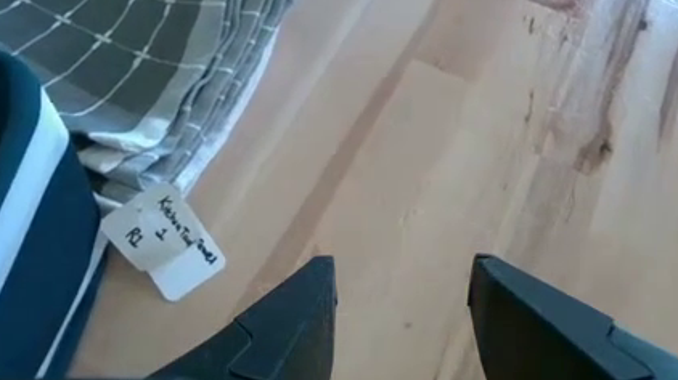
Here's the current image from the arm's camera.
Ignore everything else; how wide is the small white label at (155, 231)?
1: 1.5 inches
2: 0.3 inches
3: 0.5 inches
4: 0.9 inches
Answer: 1
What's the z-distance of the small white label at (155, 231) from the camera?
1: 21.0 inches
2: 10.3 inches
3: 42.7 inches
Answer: 2
